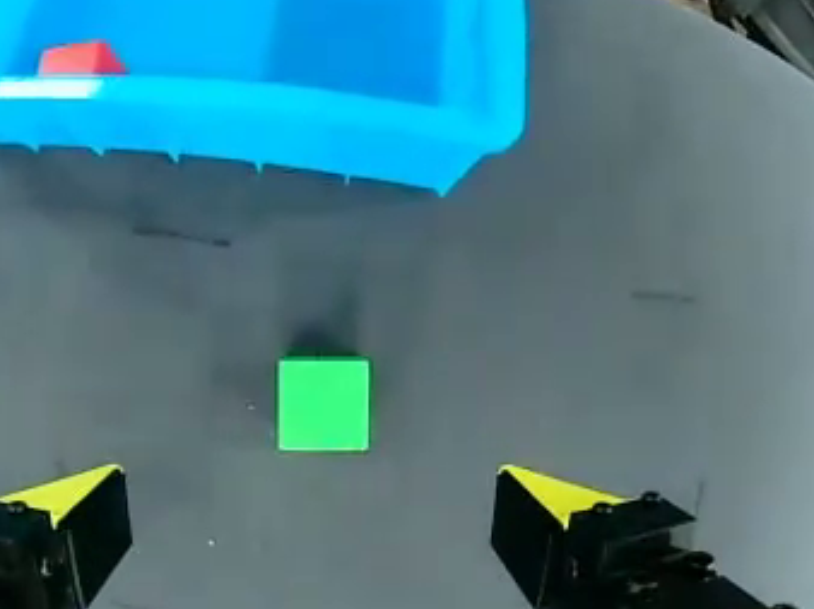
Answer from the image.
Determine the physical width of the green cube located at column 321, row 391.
approximately 3cm
